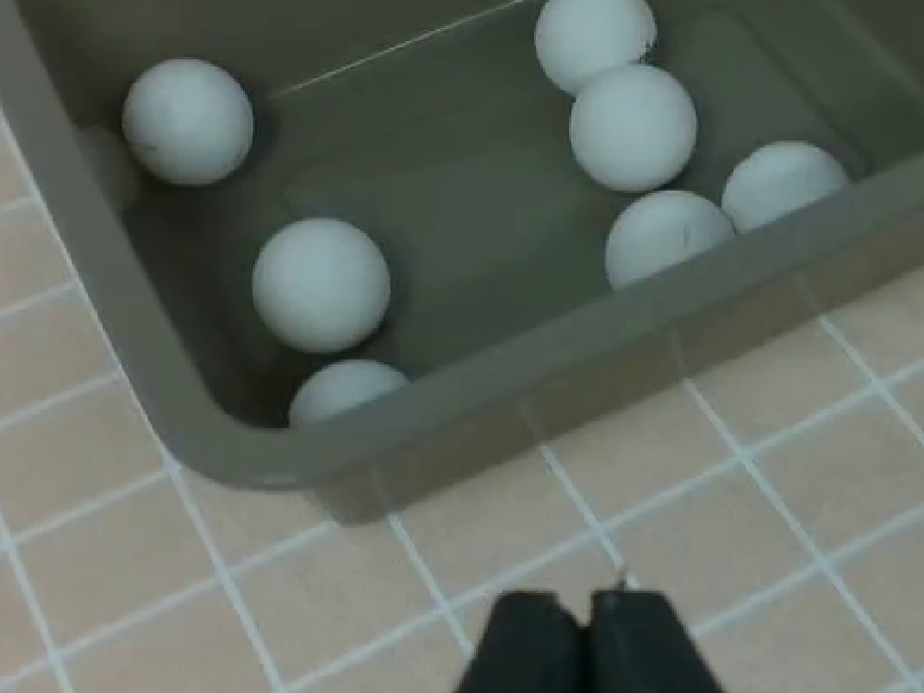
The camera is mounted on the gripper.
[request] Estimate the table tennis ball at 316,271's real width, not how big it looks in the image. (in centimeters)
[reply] 4.1
